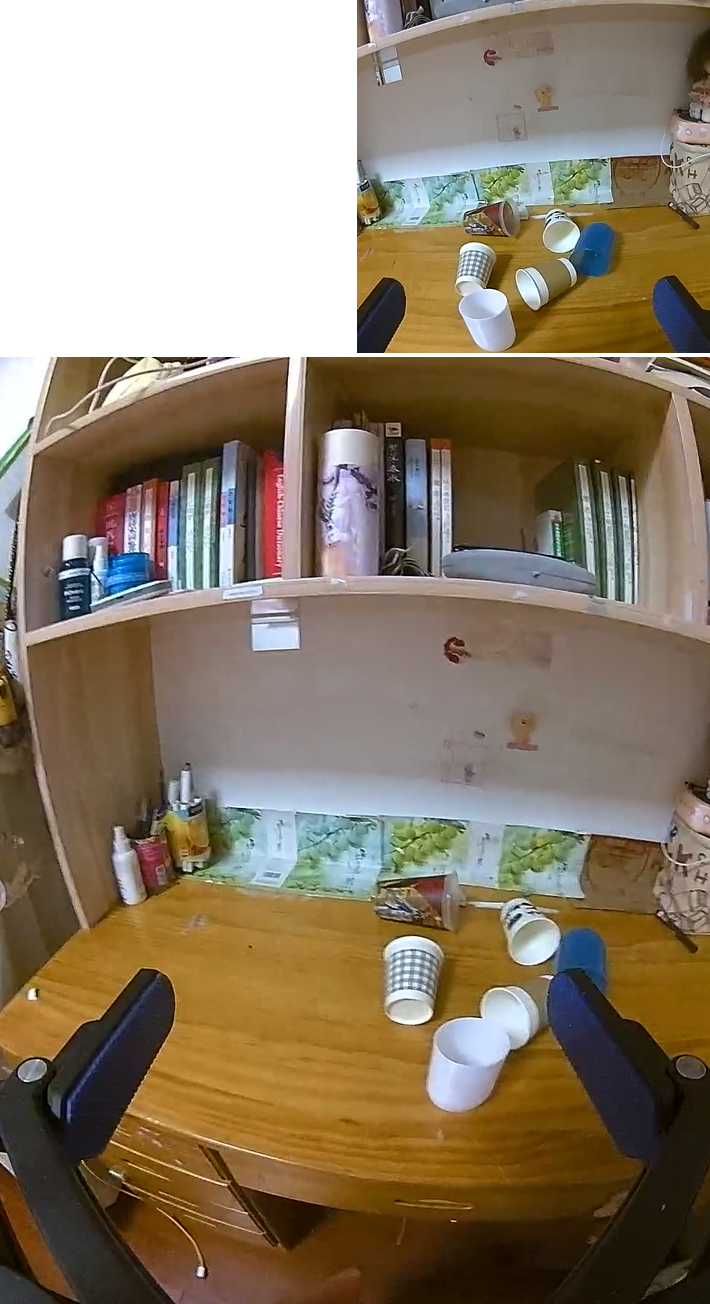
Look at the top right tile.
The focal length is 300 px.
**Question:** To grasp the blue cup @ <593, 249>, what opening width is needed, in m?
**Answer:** 0.074 metres

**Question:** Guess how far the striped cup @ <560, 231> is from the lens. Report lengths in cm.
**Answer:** 58.3 centimetres

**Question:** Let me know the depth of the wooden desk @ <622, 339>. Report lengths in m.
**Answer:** 0.381 metres

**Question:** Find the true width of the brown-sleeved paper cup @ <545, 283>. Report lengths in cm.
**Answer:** 6.1 centimetres

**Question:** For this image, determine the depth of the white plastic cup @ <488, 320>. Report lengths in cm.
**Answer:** 35.7 centimetres

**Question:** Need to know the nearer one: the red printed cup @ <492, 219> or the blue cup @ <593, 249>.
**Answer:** The blue cup

